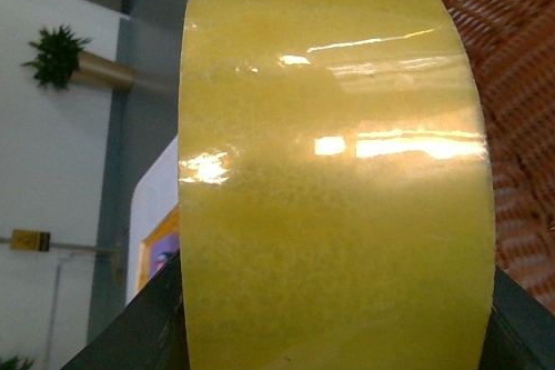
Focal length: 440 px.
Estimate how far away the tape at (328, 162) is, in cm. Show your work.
True span: about 4.7 cm
Opposite edges: (179, 184), (492, 184)
Span in the image = 492 - 179 = 313 px
Depth = focal length * true span / span in the image = 440 * 4.7 / 313 = 6.6 cm
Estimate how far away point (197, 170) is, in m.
0.064
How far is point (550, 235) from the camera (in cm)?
26.4
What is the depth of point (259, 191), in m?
0.064
